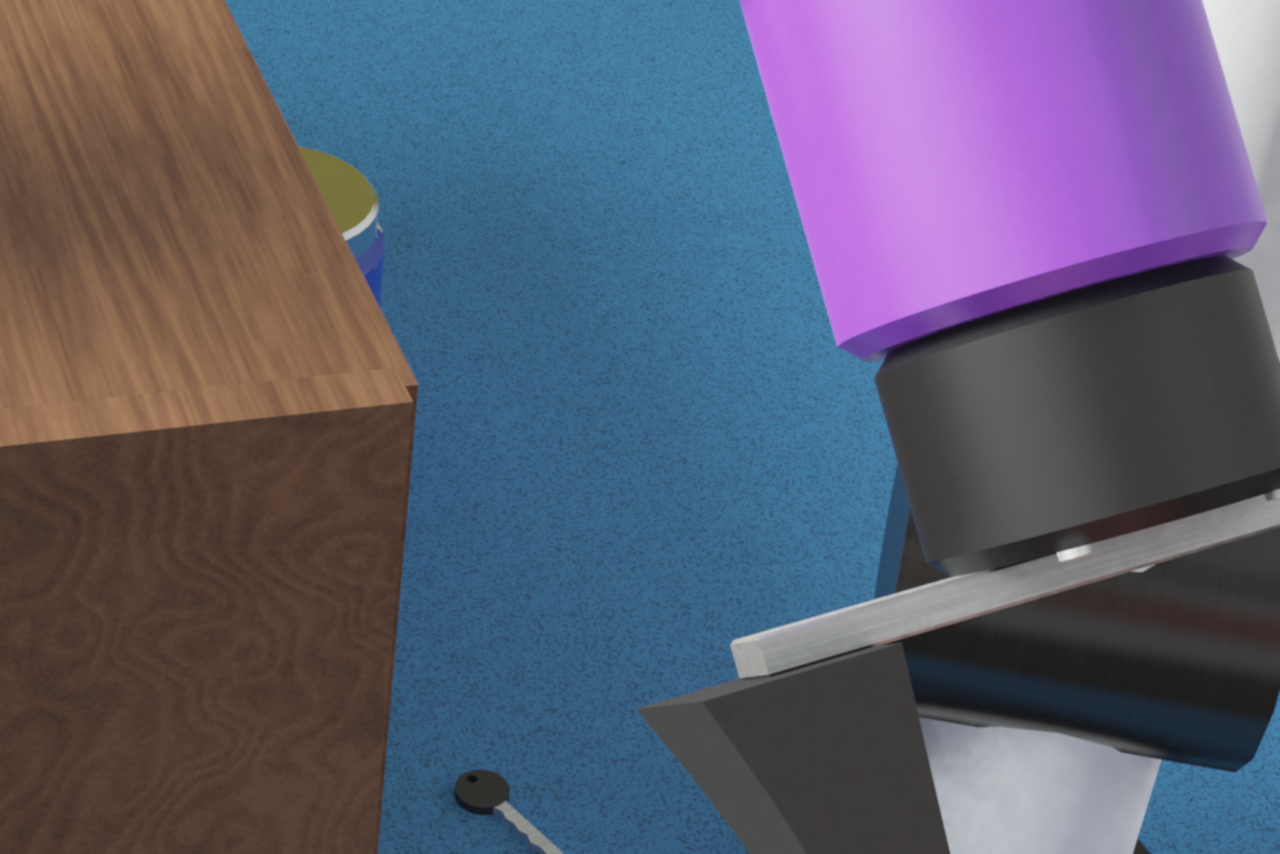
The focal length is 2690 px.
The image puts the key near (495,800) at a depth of 94.3 cm.
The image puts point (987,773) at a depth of 81.3 cm.
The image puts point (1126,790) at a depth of 82.0 cm.
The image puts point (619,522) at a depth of 109.0 cm.
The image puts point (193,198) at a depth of 68.7 cm.
